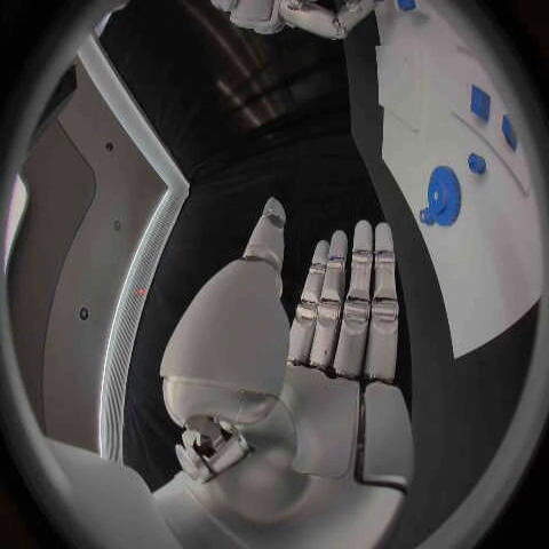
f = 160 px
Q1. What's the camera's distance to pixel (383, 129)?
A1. 247 mm

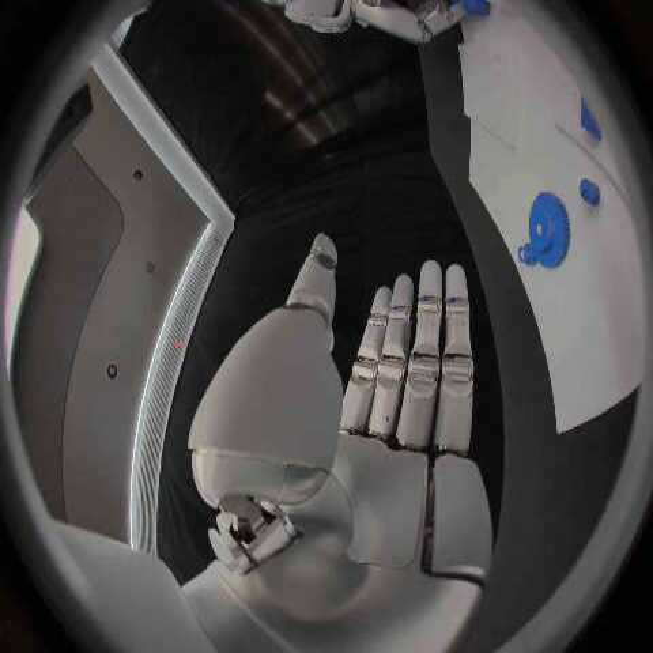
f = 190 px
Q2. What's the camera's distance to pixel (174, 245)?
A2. 1369 mm

